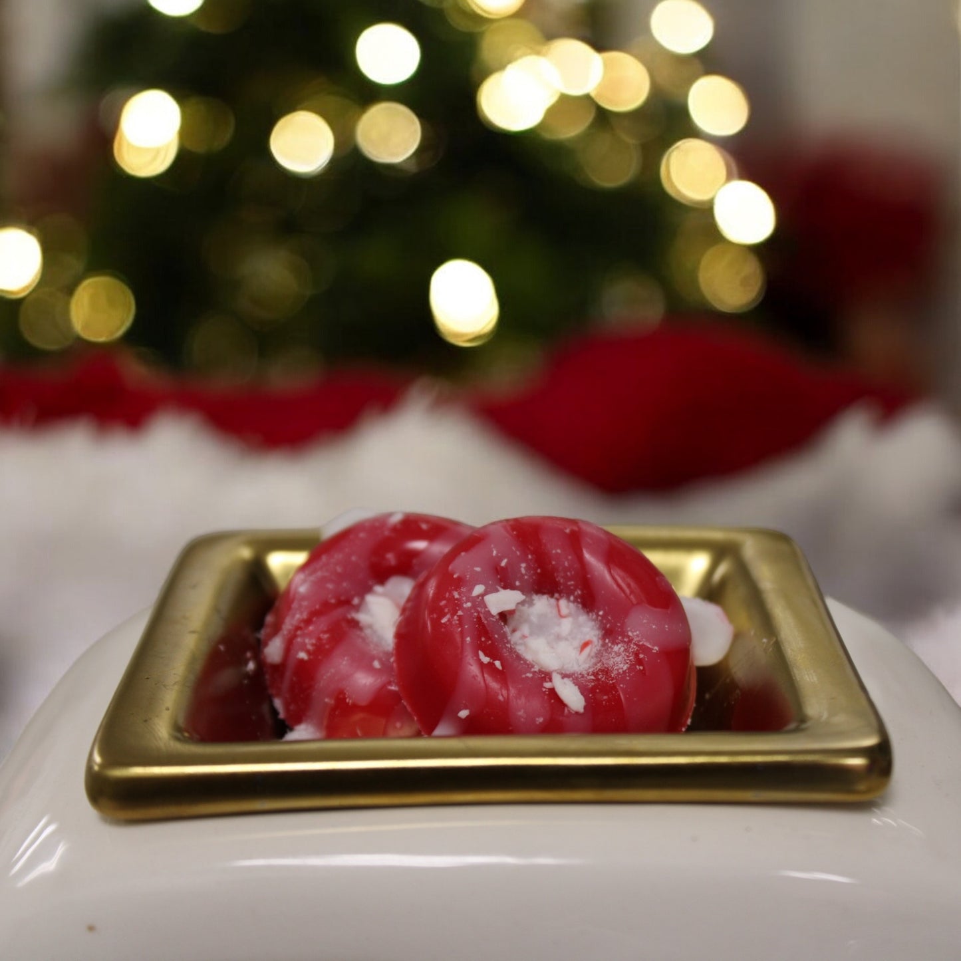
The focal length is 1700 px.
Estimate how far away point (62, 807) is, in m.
0.203
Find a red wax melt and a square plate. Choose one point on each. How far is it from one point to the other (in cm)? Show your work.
Red wax melt: pixel (544, 635), depth ≈ 21.1 cm
Square plate: pixel (721, 757), depth ≈ 19.2 cm
Difference across the image ≈ 2.3 cm
Depth difference = 21.1 - 19.2 = 1.9 cm
Distance = √(difference across the image² + depth difference²) = √(2.3² + 1.9²) = 3.0 cm
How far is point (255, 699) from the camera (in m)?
0.230
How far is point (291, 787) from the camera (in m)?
0.192
